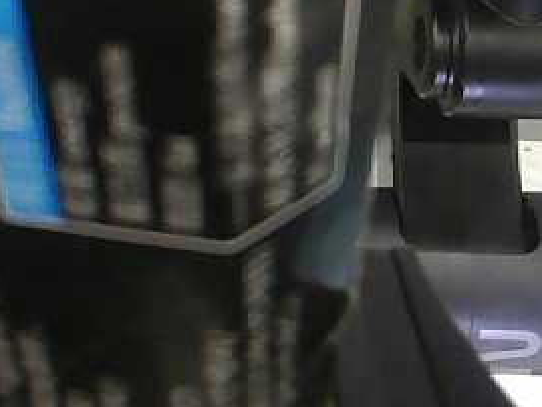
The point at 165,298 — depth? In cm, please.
Depth: 6 centimeters.
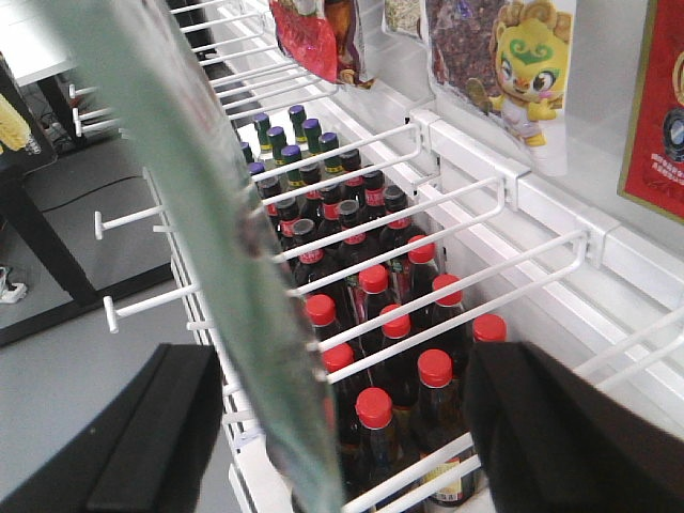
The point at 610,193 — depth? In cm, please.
Depth: 39 centimeters.
